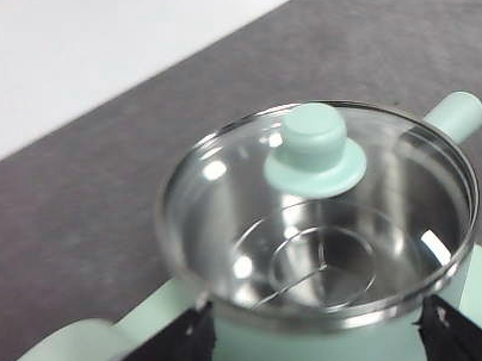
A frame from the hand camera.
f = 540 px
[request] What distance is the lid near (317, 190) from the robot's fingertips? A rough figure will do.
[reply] Something like 13 centimeters.
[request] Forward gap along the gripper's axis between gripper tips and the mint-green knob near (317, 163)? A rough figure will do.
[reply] 13 centimeters forward.
